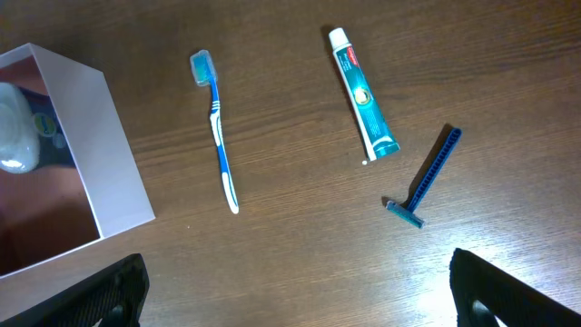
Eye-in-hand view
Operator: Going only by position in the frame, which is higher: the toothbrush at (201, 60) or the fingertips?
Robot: the toothbrush at (201, 60)
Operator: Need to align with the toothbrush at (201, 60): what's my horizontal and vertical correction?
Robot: 10.1 centimeters left, 3.8 centimeters up
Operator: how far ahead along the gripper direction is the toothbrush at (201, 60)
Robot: 28.2 centimeters
